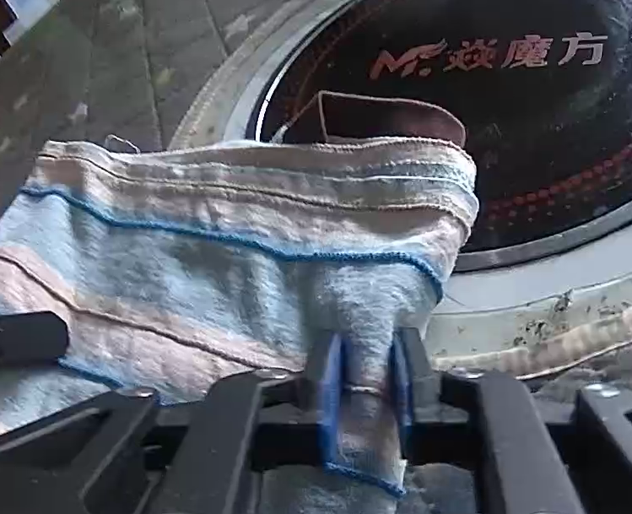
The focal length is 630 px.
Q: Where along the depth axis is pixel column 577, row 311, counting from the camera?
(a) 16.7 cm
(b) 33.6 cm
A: (a)
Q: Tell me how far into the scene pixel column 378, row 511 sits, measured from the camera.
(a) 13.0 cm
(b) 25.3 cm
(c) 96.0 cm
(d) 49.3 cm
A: (a)
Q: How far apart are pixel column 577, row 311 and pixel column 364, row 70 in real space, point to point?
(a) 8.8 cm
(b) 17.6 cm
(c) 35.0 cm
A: (b)
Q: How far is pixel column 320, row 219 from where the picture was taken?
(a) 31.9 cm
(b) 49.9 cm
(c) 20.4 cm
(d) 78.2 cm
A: (c)
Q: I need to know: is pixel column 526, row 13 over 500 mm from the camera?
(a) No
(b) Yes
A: (a)
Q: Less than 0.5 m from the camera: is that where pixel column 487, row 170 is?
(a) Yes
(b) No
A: (a)
